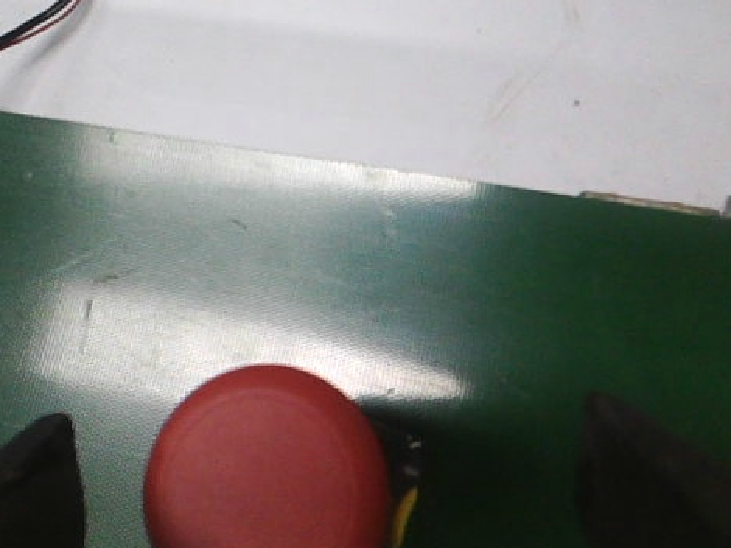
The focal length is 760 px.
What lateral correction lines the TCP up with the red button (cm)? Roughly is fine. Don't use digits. One centimetre left
